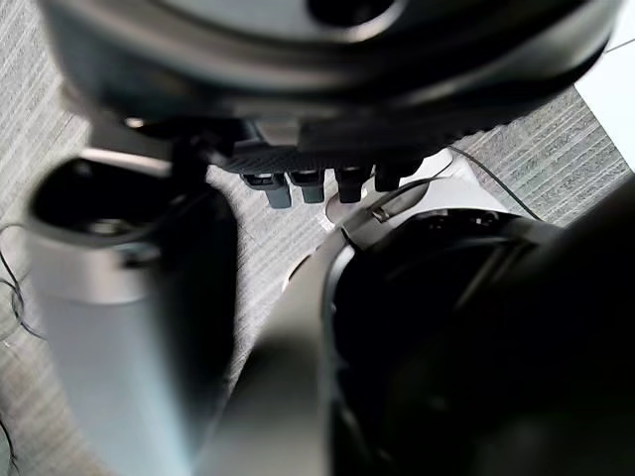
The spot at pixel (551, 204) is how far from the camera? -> 67.1 centimeters.
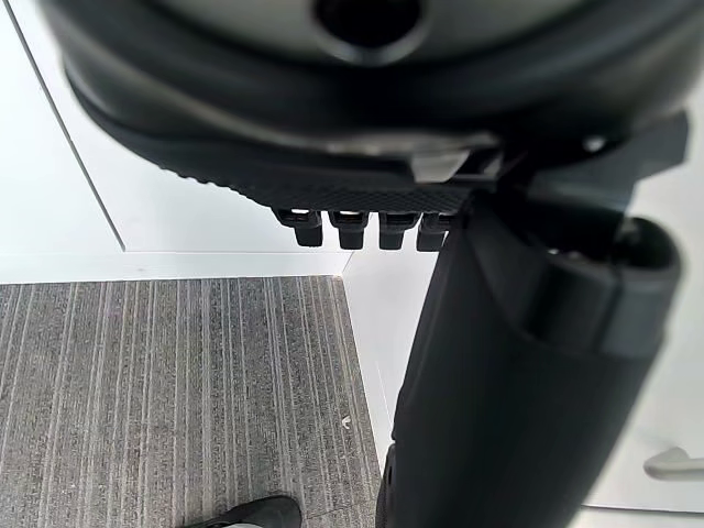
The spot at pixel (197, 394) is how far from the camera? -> 55.8 centimeters.
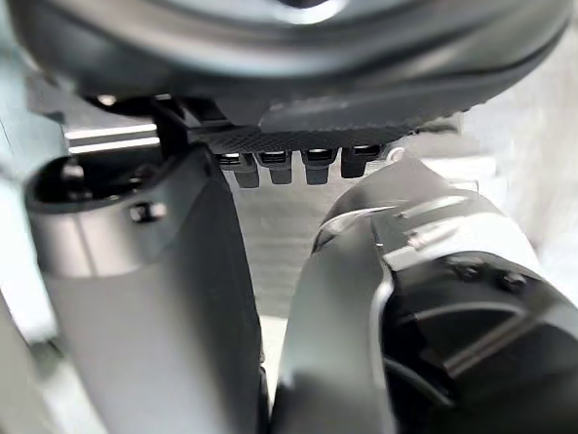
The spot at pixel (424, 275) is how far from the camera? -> 9.1 centimeters.
